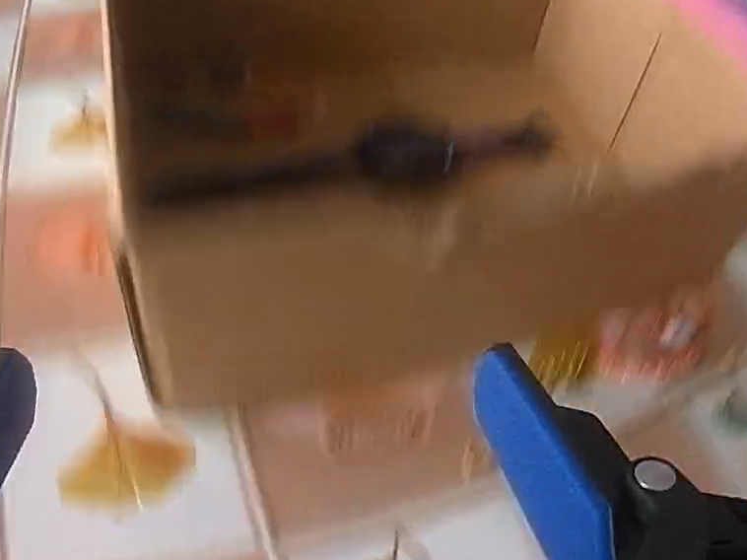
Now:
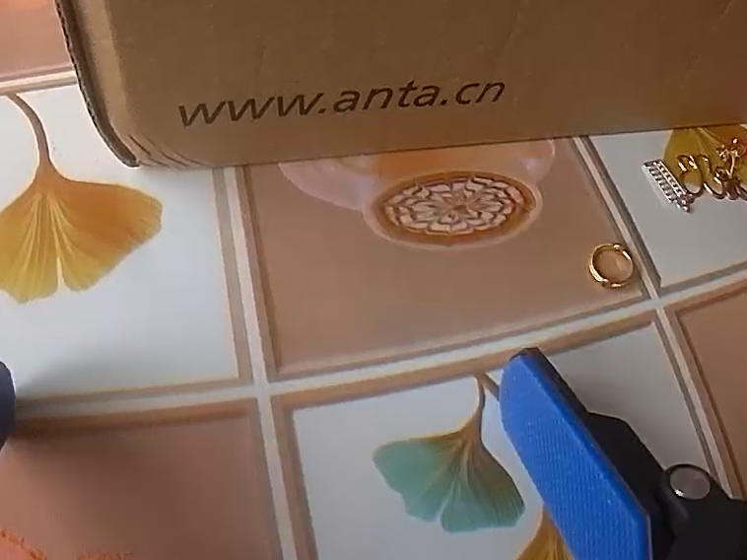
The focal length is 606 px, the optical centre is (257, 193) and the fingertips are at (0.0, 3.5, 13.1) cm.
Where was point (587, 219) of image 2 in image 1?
[462, 430]
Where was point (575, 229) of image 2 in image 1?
[453, 438]
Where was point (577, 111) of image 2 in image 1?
[465, 345]
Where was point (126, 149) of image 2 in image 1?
[167, 405]
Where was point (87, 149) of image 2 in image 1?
[137, 402]
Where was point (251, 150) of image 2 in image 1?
[247, 395]
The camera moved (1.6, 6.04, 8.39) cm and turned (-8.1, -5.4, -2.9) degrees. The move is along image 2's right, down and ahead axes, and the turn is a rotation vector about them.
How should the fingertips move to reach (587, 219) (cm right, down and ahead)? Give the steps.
Match in image 1: (462, 430)
Lens distortion: too large to triangulate
Depth by eye: about 14.0 cm
Right of the camera: about 8.6 cm
Down from the camera: about 0.7 cm
Offset = (right, down, depth) - fingertips = (8.6, 0.7, 14.0) - (0.0, 3.5, 13.1) = (8.6, -2.8, 0.9) cm
If I closed now, would that point be between the fingertips? no
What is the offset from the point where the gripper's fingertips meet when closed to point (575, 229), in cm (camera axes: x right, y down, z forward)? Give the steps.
Match in image 1: (453, 438)
Lens distortion: too large to triangulate
Depth by eye: about 13.8 cm
Right of the camera: about 8.0 cm
Down from the camera: about 0.9 cm
Offset = (right, down, depth) - fingertips = (8.0, 0.9, 13.8) - (0.0, 3.5, 13.1) = (8.0, -2.6, 0.7) cm
If I closed now, would that point be between the fingertips? no
